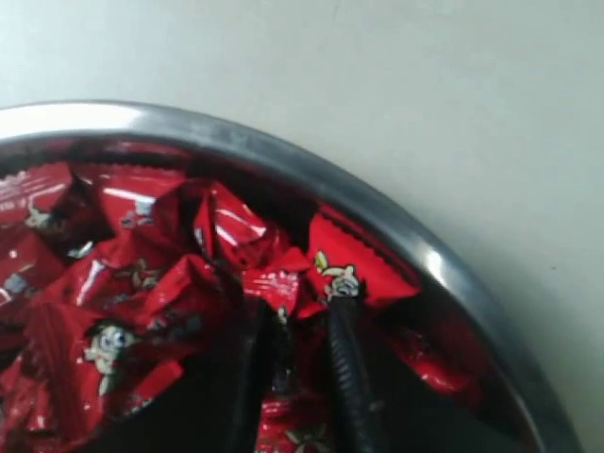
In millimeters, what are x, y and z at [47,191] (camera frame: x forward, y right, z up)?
(114, -62, 4)

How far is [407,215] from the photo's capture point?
0.10 meters

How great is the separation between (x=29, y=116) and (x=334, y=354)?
8.6cm

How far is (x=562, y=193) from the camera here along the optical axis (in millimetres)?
134

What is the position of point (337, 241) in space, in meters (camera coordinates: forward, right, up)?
(0.112, 0.009, -0.008)

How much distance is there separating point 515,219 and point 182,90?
106mm

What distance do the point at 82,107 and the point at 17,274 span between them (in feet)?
0.15

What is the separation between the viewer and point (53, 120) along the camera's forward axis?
0.351 ft

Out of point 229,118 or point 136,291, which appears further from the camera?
point 229,118

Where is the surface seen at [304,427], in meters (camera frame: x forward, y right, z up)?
(0.106, 0.001, -0.050)

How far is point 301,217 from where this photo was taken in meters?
0.12

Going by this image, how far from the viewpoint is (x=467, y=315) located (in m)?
0.10

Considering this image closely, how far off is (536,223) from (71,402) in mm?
131

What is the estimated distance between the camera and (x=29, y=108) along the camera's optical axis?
0.11 meters

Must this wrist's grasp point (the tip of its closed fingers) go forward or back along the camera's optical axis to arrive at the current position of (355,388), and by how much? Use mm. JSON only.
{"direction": "back", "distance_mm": 43}

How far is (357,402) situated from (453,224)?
78 mm

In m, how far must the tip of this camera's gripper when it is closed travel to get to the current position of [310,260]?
0.02

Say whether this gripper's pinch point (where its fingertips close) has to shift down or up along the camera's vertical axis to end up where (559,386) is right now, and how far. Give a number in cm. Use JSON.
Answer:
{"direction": "down", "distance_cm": 2.0}

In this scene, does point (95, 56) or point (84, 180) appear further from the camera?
point (95, 56)

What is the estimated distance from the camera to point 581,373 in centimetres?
13.6

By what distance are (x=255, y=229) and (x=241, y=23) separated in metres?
0.07

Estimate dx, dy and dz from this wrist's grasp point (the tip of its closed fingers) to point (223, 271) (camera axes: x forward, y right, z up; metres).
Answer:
(0.002, -0.020, 0.015)

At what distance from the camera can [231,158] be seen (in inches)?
4.13

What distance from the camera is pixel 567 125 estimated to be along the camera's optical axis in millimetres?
134

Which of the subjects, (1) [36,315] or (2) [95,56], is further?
(2) [95,56]
